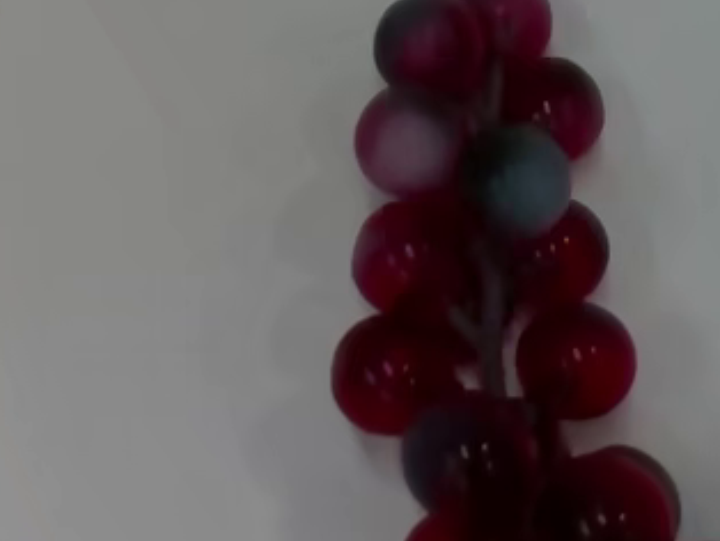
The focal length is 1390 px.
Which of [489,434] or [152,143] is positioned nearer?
[489,434]

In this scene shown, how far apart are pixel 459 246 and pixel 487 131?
0.061ft

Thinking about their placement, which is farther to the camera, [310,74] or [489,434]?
[310,74]

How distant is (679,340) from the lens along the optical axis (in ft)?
0.757

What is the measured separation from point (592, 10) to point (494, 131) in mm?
46

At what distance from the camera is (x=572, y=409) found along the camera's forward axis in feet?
0.710

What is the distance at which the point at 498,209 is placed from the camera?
210mm

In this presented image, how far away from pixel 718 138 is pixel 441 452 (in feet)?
0.267

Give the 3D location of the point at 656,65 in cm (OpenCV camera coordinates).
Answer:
(5.2, -3.6, 24.3)

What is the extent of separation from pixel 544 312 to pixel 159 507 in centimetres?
7.2

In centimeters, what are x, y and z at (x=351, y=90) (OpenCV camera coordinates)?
(-0.1, -3.2, 24.7)

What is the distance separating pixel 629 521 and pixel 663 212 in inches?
2.52

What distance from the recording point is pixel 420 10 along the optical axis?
21.9cm

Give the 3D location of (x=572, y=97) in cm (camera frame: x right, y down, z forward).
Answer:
(3.4, -2.8, 22.4)

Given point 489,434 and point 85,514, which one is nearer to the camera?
point 489,434

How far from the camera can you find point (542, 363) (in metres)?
0.214

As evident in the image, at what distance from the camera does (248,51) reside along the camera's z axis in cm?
25.2

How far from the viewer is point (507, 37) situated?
0.226m

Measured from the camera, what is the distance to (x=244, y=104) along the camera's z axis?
24.9 cm

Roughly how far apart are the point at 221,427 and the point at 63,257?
1.66 inches

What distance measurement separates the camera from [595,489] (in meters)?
0.195
